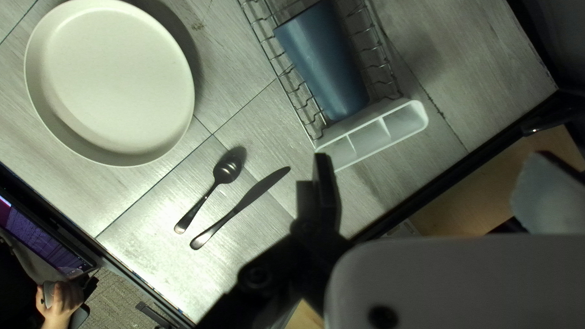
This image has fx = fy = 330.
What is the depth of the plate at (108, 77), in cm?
50.6
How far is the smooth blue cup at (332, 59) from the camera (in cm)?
42.4
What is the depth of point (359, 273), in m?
0.077
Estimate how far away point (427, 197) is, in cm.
57.0
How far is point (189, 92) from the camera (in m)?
0.521
